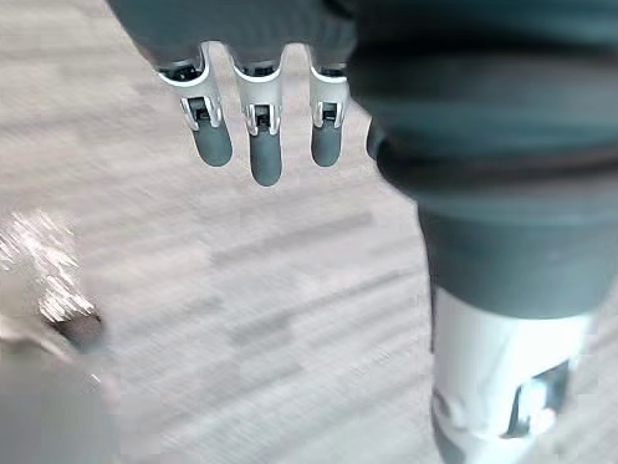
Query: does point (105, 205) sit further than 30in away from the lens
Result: no
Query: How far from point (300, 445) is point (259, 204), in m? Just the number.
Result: 0.385
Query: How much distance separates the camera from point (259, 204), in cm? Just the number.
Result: 59.5
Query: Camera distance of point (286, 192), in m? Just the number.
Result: 0.619
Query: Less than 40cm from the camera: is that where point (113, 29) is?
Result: no
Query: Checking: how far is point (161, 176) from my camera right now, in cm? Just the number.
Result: 53.5
